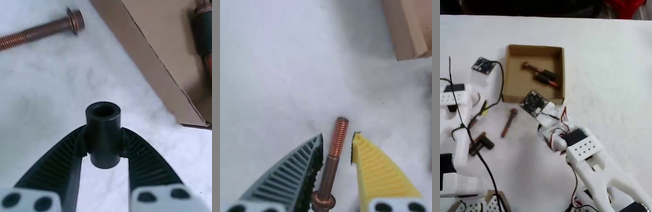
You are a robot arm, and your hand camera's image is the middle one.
What's the spatial distance between the copper bolt at (332, 168) and the spot at pixel (390, 205)?
A) 49 millimetres
B) 80 millimetres
Answer: B) 80 millimetres
What is the depth value of the copper bolt at (332, 168)?
A) 91 millimetres
B) 55 millimetres
C) 250 millimetres
D) 151 millimetres
Answer: D) 151 millimetres
Range to the spot at pixel (297, 31)?
A) 141 millimetres
B) 30 millimetres
C) 64 millimetres
D) 308 millimetres
Answer: A) 141 millimetres
